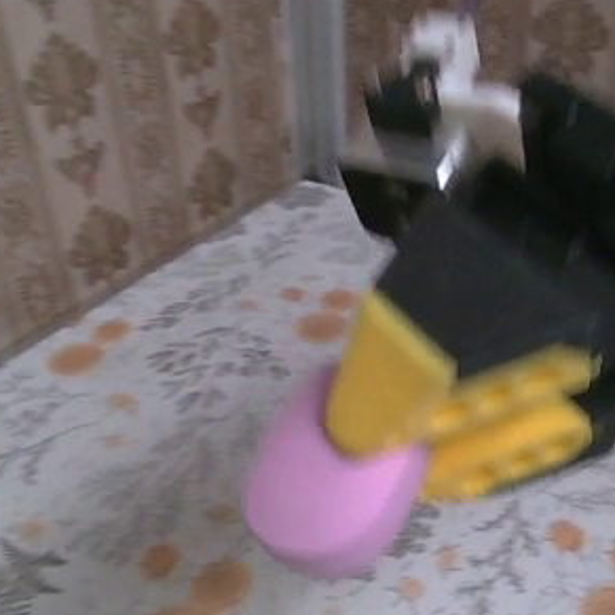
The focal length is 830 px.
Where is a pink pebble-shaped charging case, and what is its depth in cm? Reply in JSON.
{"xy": [326, 512], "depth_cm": 20.3}
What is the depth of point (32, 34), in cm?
58.0
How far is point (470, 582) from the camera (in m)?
0.427
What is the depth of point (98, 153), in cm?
66.1
